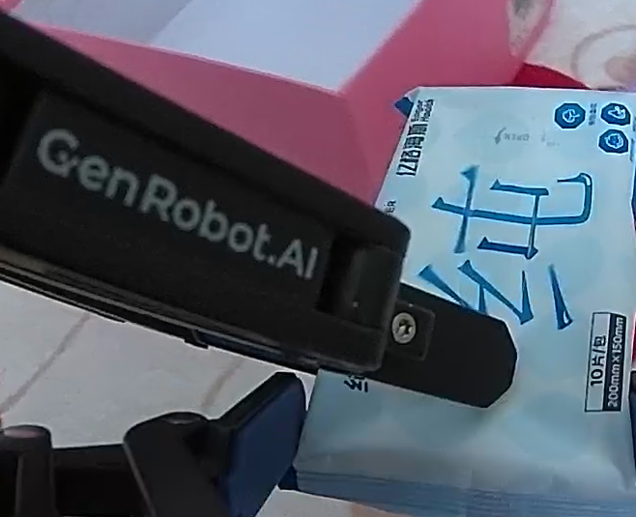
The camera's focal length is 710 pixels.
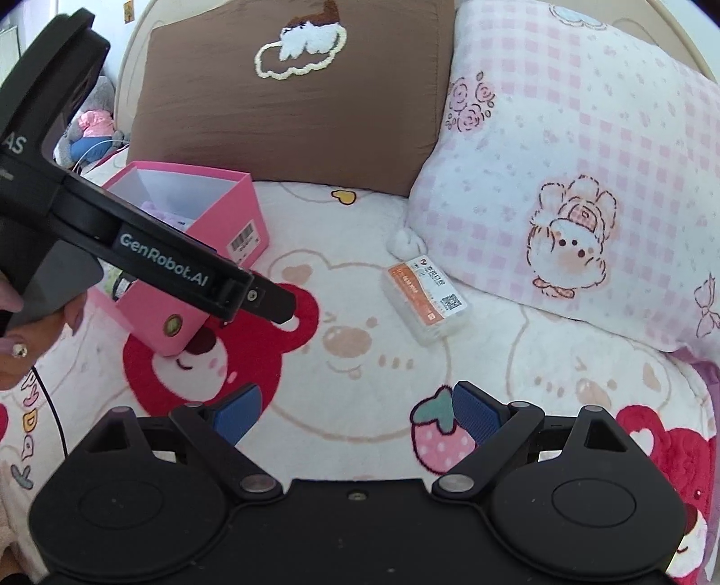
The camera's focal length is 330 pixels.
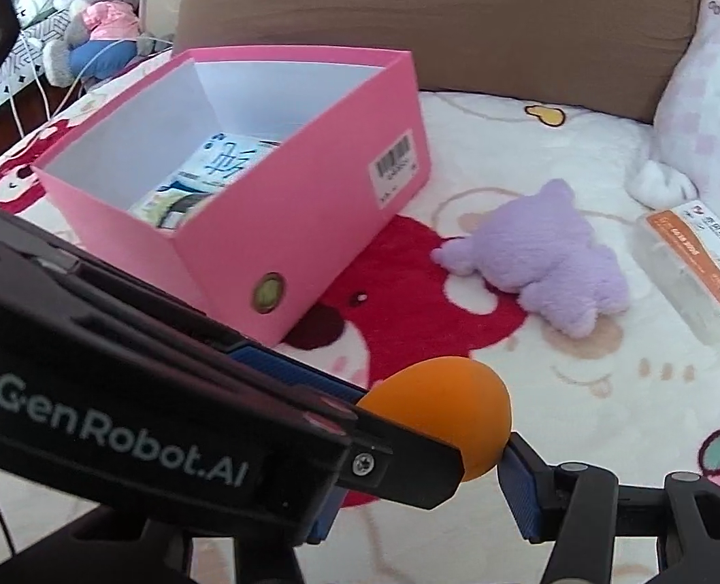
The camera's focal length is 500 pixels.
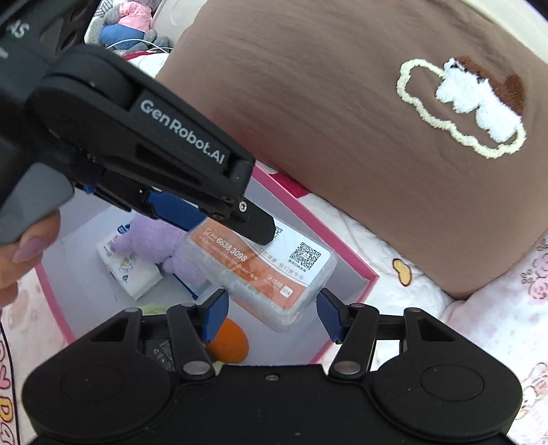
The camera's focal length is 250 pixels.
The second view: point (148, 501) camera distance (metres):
0.041
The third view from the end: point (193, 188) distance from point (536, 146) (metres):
0.370
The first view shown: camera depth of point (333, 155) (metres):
0.267
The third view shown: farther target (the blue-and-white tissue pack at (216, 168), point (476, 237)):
blue-and-white tissue pack at (216, 168)
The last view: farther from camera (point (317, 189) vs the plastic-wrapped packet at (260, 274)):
point (317, 189)
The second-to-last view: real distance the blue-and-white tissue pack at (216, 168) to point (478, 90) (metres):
0.218
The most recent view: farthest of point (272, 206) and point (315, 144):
point (315, 144)
